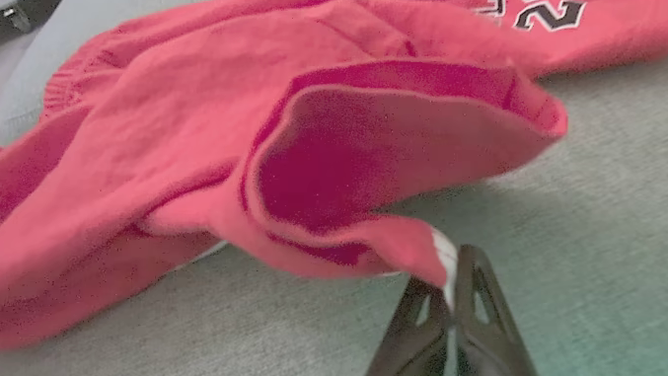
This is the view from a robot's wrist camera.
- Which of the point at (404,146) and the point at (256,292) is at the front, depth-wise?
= point at (404,146)
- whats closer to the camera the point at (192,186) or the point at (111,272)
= point at (192,186)
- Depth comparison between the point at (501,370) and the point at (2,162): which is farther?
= point at (2,162)
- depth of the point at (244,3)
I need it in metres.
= 0.234
